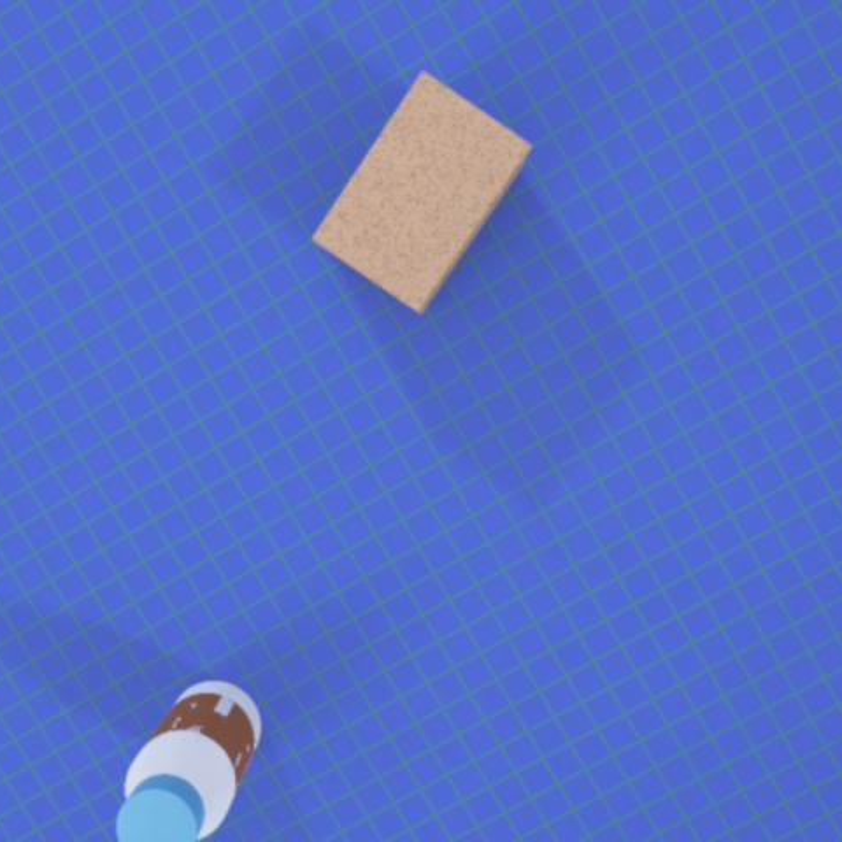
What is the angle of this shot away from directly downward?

5 degrees

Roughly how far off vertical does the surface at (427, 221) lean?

90 degrees

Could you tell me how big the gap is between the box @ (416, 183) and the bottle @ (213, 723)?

19.0 centimeters

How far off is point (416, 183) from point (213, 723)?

23.4 centimeters

